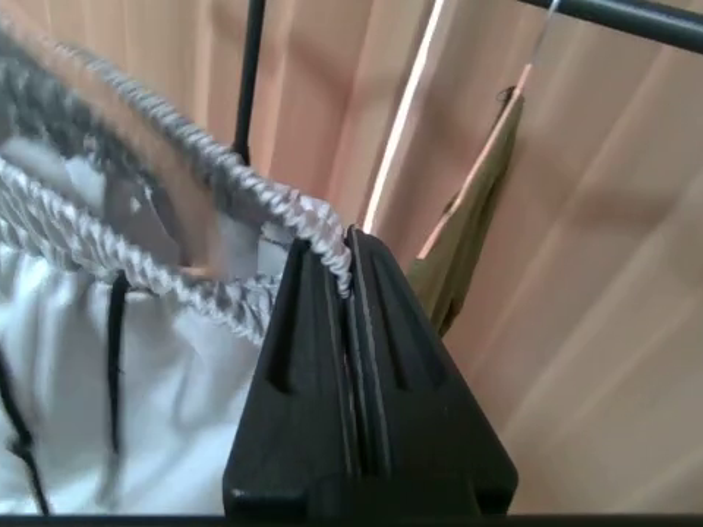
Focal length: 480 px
What is the depth value of the surface at <535, 160>?
Options: 41.7 cm | 67.9 cm | 25.6 cm | 15.7 cm
67.9 cm
What is the depth value of the surface at <611, 110>?
Options: 61.1 cm | 38.1 cm
61.1 cm
What is the depth value of the surface at <645, 91>?
Options: 127.7 cm | 86.6 cm | 58.7 cm
58.7 cm
What is the depth value of the surface at <601, 268>?
Options: 73.3 cm | 51.4 cm
73.3 cm
What is the depth value of the surface at <211, 104>?
Options: 45.5 cm | 24.5 cm | 84.4 cm | 156.6 cm
84.4 cm
What is the depth value of the surface at <658, 173>?
Options: 32.6 cm | 16.8 cm | 63.3 cm
63.3 cm
Depth reading at the surface at <567, 267>?
Options: 117.7 cm | 30.7 cm | 48.0 cm | 75.2 cm
75.2 cm
